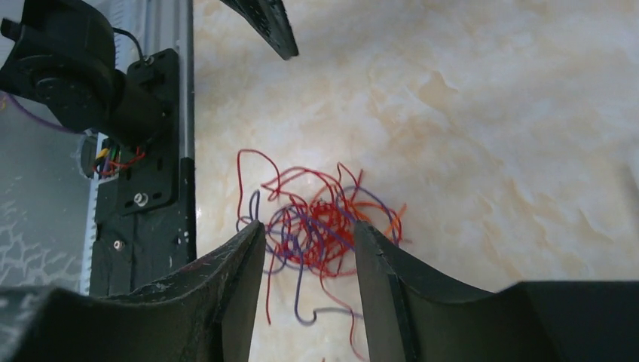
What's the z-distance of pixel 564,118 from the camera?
239 mm
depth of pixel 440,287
74 mm
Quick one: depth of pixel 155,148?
345 mm
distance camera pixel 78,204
363 mm
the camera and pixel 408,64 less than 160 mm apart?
Nope
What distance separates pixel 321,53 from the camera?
329 mm
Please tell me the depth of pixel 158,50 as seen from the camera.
410 mm
